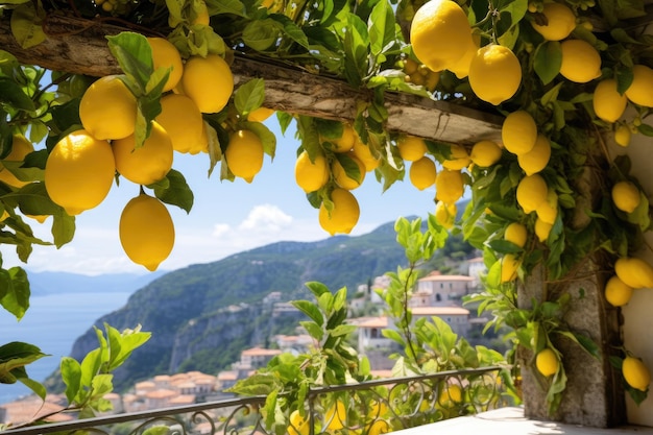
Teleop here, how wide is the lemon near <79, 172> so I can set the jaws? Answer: I'd say 3.2 inches.
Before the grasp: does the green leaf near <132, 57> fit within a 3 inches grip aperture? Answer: yes
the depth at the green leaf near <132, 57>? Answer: I'd say 35.7 inches.
